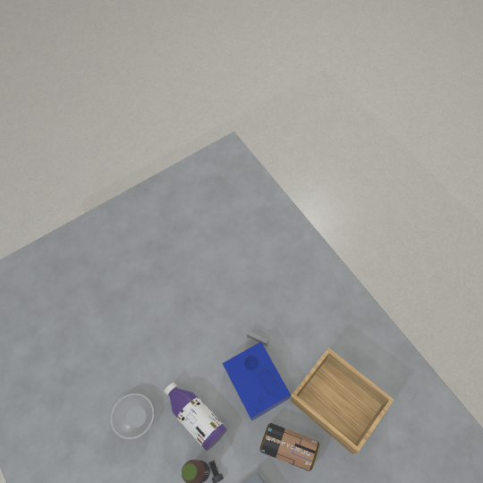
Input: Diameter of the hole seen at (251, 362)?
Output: About 3.5 cm.
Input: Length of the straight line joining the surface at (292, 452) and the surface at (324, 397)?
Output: About 15.5 cm.
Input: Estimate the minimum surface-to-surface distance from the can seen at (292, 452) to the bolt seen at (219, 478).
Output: About 9.8 cm.
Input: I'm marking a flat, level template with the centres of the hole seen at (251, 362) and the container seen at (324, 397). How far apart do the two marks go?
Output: About 22.3 cm.
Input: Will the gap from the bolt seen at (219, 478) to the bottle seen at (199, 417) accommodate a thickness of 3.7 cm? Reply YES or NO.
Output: NO.
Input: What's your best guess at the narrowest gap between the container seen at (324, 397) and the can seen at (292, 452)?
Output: About 3.0 cm.
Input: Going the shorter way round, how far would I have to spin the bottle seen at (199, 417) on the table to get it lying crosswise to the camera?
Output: About 46 deg.
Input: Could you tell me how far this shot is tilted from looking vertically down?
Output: About 26 deg.
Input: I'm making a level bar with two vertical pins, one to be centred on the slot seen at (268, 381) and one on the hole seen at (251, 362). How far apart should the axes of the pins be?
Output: About 5.9 cm.
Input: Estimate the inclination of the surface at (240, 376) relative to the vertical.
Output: About 90 deg.
